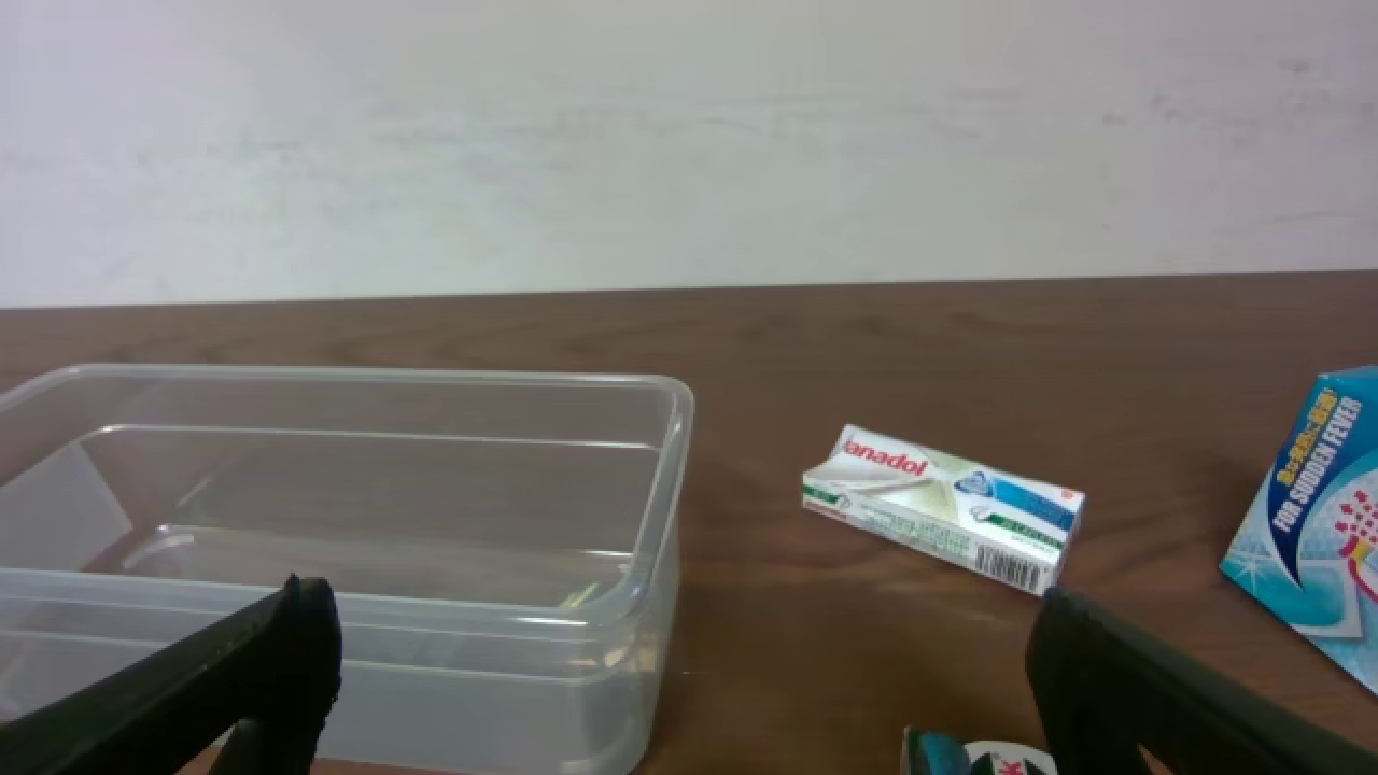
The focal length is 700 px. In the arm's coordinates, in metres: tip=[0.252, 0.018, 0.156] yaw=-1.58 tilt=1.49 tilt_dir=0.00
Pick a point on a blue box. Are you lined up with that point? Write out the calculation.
Blue box: at (1303, 558)
Spot straight below the gripper: below the image
Gap right in the image ≈ 0.231 m
Gap up in the image ≈ 0.140 m
Image right, in the arm's axes = (cos(yaw), sin(yaw)) = (cos(-1.58), sin(-1.58)) = (-0.009, -1.000)
Image up, in the arm's axes = (-sin(yaw), cos(yaw)) = (1.000, -0.009)
Move = gap right × image right + gap up × image up = 0.231 × (-0.009, -1.000) + 0.140 × (1.000, -0.009) = (0.138, -0.232) m
Goal = tip + move = (0.252, 0.018) + (0.138, -0.232) = (0.390, -0.214) m
Length of the move = √(0.138² + (-0.232)²) = 0.270 m
Lined up (within 0.02 m)? 0.270 ≥ 0.02, so no
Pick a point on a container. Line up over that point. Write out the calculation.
Container: at (466, 491)
Spot straight below the gripper: below the image
Gap right in the image ≈ -0.119 m
Gap up in the image ≈ 0.203 m
Image right, in the arm's axes = (cos(yaw), sin(yaw)) = (cos(-1.58), sin(-1.58)) = (-0.009, -1.000)
Image up, in the arm's axes = (-sin(yaw), cos(yaw)) = (1.000, -0.009)
Move = gap right × image right + gap up × image up = -0.119 × (-0.009, -1.000) + 0.203 × (1.000, -0.009) = (0.204, 0.117) m
Goal = tip + move = (0.252, 0.018) + (0.204, 0.117) = (0.456, 0.135) m
Length of the move = √(0.204² + 0.117²) = 0.235 m
Lined up already (within 0.02 m)? 0.235 ≥ 0.02, so no
